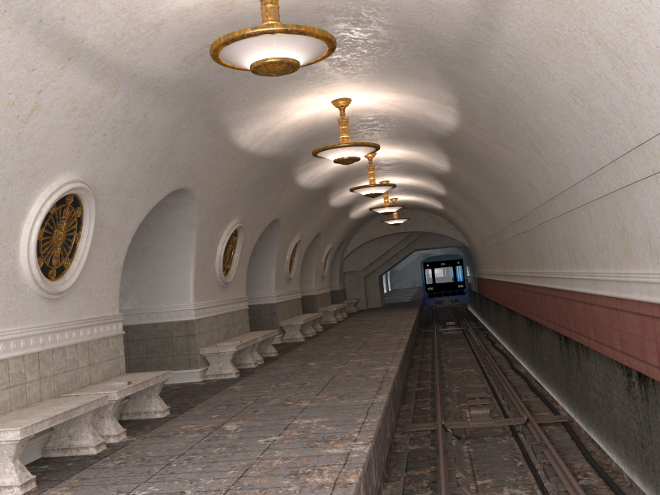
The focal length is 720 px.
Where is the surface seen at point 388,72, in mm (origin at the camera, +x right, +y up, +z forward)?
(733, 2194, 8988)

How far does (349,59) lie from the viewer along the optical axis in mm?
8559

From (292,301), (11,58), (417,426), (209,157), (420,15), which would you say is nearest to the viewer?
(11,58)

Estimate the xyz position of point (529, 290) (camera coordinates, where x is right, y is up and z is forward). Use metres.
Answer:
(3.82, -0.81, 13.78)

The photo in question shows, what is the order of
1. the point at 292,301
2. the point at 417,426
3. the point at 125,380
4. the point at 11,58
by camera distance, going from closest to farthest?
the point at 11,58 < the point at 125,380 < the point at 417,426 < the point at 292,301

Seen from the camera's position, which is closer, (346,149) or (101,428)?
(101,428)

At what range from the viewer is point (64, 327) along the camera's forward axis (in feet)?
24.2

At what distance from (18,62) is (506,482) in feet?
22.3

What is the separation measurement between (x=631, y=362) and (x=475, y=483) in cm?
261

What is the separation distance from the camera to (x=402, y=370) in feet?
39.1

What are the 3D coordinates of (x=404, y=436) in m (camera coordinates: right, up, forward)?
(1.11, -2.82, 10.77)

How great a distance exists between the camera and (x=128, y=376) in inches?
326

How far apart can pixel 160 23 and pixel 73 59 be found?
833 millimetres

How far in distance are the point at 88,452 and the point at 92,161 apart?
2.83m

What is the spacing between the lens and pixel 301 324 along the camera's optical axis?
57.0 ft

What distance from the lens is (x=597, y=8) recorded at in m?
4.50

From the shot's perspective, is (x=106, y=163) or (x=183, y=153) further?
(x=183, y=153)

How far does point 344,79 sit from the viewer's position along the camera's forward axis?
941 centimetres

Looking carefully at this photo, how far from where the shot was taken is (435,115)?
10723mm

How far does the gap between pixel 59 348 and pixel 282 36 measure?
4.03m

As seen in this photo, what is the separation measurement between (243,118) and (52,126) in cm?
368

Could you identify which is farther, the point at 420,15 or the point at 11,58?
the point at 420,15

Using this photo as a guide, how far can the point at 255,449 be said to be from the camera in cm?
628
